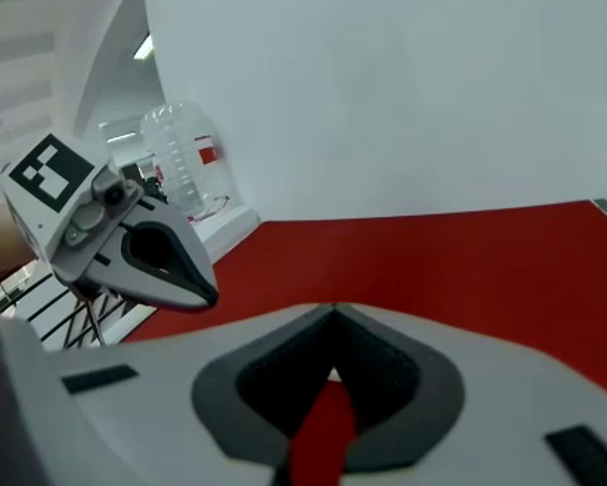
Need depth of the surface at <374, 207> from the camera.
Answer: Its depth is about 67.2 cm.
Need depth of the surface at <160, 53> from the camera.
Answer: Its depth is about 72.1 cm.
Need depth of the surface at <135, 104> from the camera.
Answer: Its depth is about 311.9 cm.
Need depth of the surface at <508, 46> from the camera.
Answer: Its depth is about 25.3 cm.
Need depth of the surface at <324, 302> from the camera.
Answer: Its depth is about 47.5 cm.
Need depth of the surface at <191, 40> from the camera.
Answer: Its depth is about 61.6 cm.
